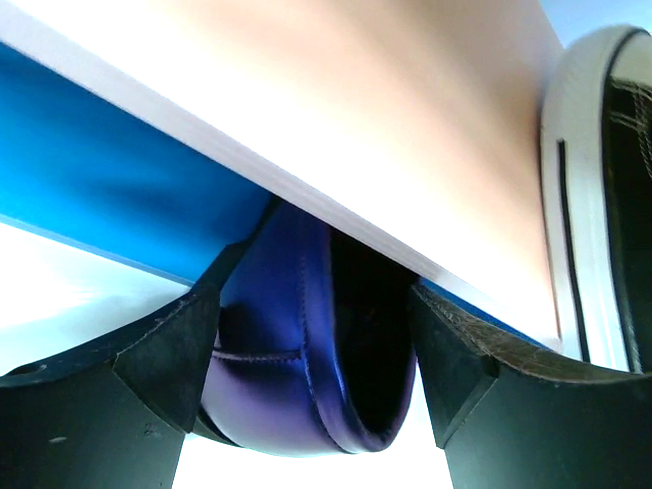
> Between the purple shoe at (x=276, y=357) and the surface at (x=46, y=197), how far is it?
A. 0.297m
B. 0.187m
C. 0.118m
C.
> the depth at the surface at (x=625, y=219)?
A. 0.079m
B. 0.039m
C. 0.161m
C.
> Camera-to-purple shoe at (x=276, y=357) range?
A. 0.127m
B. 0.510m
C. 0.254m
A.
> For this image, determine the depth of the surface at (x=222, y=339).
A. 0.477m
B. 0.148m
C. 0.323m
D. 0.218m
B.
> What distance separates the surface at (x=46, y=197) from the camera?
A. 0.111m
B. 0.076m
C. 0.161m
C.
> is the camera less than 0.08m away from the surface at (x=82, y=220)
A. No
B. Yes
A.
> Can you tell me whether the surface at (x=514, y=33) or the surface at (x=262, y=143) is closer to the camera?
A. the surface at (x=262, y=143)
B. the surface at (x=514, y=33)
A.
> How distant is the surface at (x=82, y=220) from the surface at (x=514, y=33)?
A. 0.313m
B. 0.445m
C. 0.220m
C.
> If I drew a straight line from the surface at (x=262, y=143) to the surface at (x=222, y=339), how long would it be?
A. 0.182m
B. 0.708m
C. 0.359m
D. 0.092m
D.
